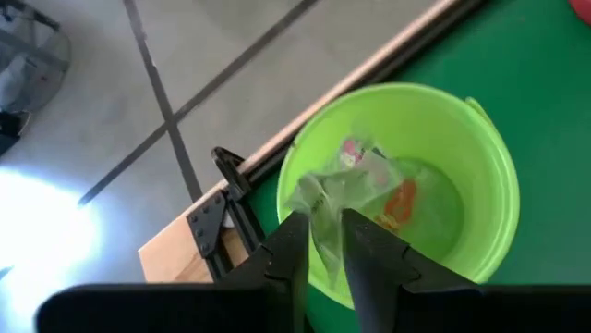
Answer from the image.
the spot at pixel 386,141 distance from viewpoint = 11 in
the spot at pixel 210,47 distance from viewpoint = 68 in
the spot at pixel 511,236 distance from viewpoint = 6 in
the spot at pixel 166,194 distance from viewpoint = 63 in
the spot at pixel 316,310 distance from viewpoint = 12 in
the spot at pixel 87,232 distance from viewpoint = 73 in
